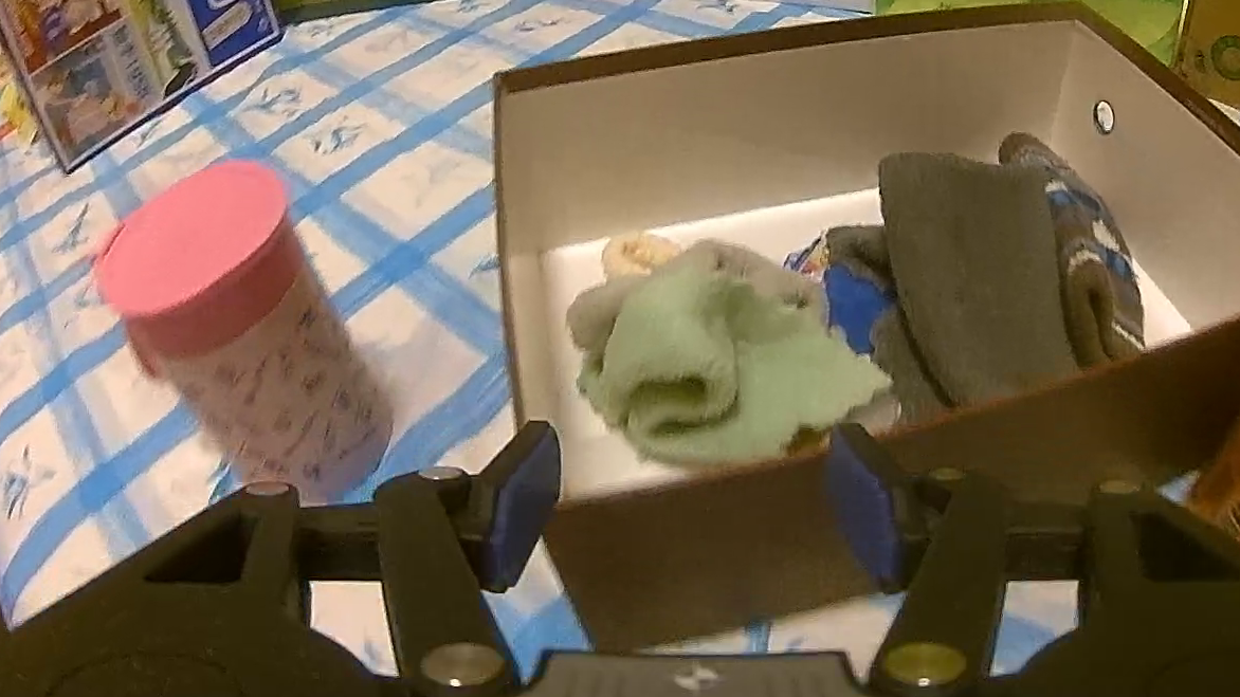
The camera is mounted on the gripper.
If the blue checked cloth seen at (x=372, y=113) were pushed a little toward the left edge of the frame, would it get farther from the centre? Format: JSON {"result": "yes"}
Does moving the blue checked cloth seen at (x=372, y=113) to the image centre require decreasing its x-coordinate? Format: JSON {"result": "no"}
